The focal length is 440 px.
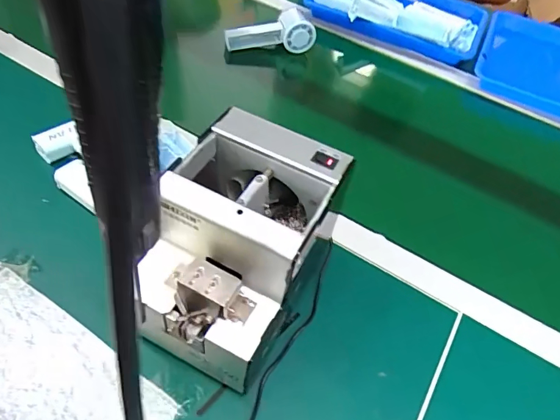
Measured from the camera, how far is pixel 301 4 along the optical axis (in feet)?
2.78

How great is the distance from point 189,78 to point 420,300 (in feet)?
2.04

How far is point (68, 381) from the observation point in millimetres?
368

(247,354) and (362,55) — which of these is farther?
(362,55)

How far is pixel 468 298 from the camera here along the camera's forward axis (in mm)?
479

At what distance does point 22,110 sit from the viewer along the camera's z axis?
62.9cm

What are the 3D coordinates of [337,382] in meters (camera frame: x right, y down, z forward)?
(0.052, 0.157, 0.399)

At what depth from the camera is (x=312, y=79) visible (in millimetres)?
830

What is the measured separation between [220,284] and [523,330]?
0.33 metres

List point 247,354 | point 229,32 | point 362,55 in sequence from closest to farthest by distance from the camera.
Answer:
point 247,354
point 229,32
point 362,55

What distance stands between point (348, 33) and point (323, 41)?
0.05 meters

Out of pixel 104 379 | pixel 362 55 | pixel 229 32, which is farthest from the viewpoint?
pixel 362 55

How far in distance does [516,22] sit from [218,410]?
959 millimetres

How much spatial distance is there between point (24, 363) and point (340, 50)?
0.69 meters

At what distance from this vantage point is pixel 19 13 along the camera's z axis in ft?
3.19

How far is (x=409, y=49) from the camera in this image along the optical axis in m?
0.80

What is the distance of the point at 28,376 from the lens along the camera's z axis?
367 millimetres

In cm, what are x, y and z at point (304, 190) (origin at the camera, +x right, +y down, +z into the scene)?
(2.1, -1.7, 37.8)

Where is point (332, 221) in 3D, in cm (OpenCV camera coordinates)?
(5.9, 1.3, 49.1)

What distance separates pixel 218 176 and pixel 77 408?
0.748ft

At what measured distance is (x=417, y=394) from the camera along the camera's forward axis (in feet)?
1.31

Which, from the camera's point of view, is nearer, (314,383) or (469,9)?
(314,383)

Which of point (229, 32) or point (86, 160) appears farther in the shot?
point (229, 32)
